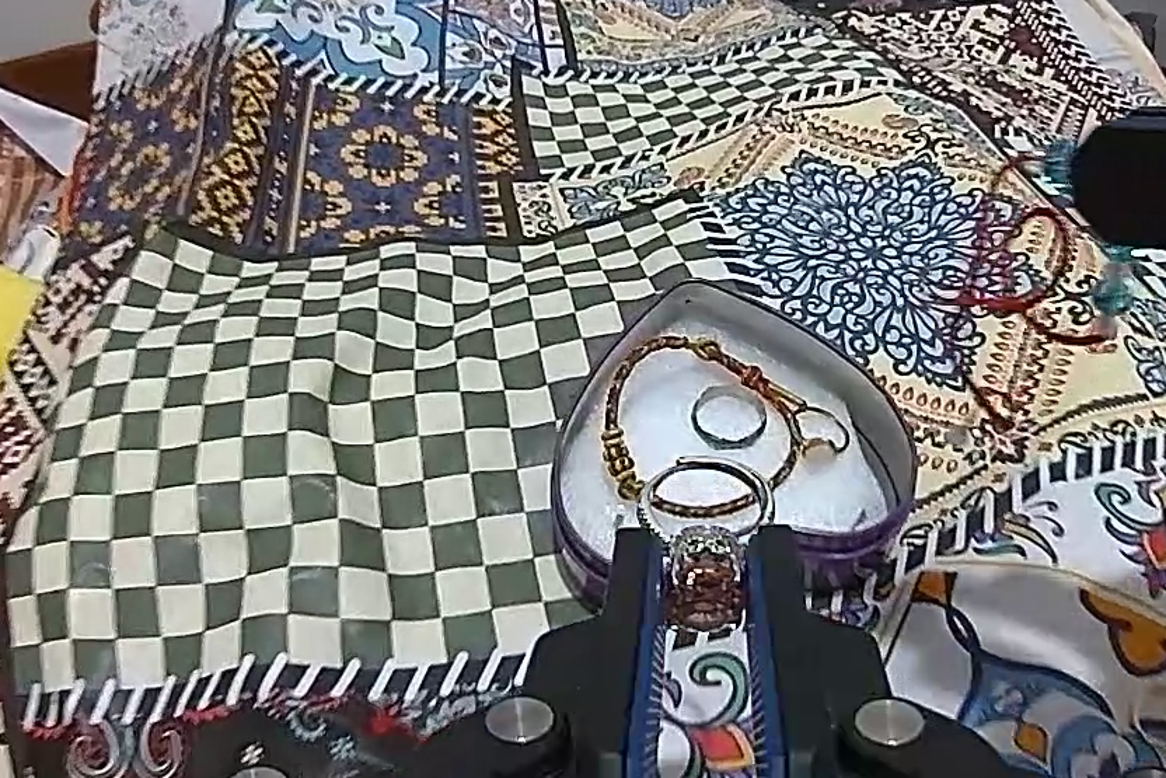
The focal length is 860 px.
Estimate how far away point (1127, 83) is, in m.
0.593
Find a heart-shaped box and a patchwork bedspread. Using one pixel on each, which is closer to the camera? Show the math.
Heart-shaped box: at (848, 541), depth ≈ 22.0 cm
Patchwork bedspread: at (373, 417), depth ≈ 26.1 cm
Depths: 22.0 < 26.1
Closer: heart-shaped box
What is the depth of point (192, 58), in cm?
38.1
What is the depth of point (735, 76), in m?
0.482
